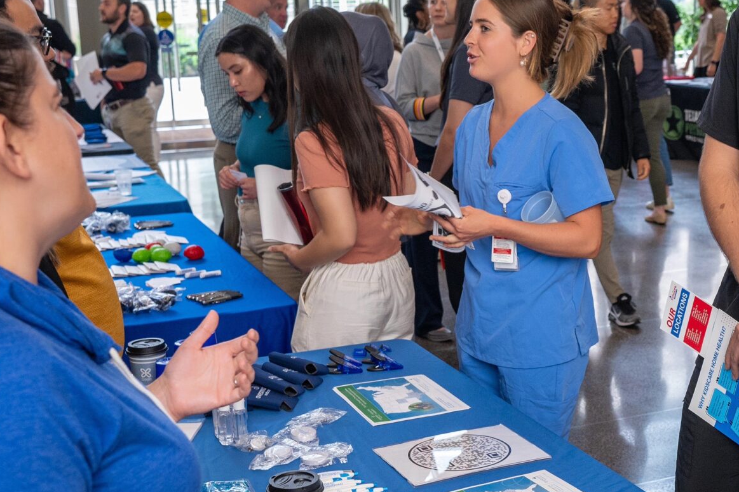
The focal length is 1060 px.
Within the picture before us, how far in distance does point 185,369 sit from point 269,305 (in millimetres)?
1614

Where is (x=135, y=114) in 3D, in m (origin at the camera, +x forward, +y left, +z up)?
(8.78, 1.84, 1.04)

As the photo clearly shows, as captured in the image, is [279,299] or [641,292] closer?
[279,299]

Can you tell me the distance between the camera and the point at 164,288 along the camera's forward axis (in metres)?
3.56

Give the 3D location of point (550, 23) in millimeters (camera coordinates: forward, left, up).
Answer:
(2687, -464, 567)

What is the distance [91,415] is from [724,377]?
1.40 metres

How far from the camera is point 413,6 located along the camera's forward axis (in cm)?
689

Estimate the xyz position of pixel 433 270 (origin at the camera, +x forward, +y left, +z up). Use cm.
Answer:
(541, -33, -13)

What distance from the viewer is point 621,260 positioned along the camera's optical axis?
21.9 feet

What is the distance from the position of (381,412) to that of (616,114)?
3.68 meters

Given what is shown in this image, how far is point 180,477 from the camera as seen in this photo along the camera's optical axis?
1.10 meters

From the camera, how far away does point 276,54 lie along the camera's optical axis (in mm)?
4275

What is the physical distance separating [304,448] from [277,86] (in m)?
2.41

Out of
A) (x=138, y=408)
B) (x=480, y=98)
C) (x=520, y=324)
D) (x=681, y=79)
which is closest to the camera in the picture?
(x=138, y=408)

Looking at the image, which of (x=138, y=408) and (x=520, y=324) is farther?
(x=520, y=324)

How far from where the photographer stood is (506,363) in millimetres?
2603

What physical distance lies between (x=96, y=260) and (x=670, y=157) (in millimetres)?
9001

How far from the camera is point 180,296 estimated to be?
3.45 m

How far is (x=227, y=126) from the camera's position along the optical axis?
5441 millimetres

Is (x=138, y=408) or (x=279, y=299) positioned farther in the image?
(x=279, y=299)

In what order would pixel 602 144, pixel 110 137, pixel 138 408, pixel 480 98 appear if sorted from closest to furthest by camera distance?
pixel 138 408 → pixel 480 98 → pixel 602 144 → pixel 110 137

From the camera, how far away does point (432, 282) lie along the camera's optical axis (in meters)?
5.44

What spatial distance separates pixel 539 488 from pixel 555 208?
94 centimetres
